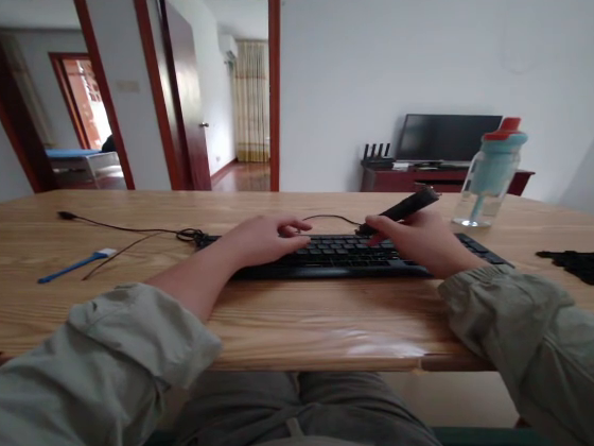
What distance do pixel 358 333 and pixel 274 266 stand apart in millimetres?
163

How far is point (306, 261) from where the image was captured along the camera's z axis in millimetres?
434

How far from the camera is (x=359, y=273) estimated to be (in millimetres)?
419

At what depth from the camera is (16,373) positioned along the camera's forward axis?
177 millimetres

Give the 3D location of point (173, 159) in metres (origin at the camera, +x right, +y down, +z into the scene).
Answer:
(-1.025, -0.676, 2.813)

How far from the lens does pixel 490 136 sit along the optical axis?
0.61 metres

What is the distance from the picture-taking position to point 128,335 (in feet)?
0.67

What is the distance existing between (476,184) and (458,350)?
1.524 feet

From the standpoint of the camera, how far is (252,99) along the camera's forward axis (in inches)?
228.14

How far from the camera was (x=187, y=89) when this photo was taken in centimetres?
278.9

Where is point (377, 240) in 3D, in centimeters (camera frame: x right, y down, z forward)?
(9.7, 3.0, 40.4)

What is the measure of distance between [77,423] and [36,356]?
0.06 m

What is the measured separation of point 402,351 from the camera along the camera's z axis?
0.900ft

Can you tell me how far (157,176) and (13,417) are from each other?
9.578ft

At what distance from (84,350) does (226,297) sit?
0.561 ft

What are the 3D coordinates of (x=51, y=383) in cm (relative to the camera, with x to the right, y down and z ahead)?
(-14.9, 12.7, 17.5)

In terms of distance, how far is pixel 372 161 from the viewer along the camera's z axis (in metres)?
2.67
